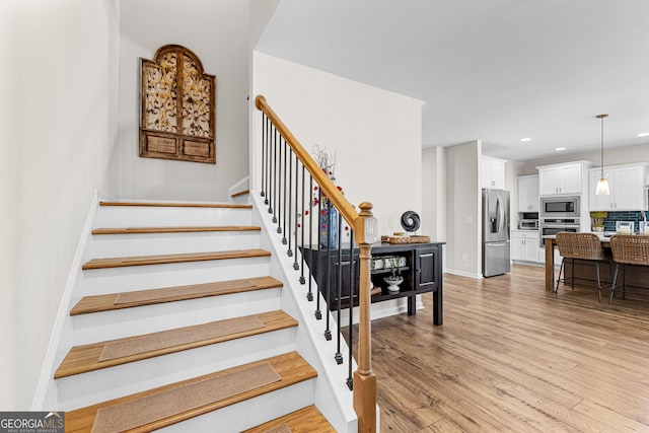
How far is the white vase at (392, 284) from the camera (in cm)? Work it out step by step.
Opposite edges: (383, 279), (403, 279)
Real size ≈ 19.3 cm
Size in the image = 403 - 383 = 20 px
Focal length ≈ 310 px
Depth = focal length * real size / size in the image = 310 * 19.3 / 20 = 299.1 cm
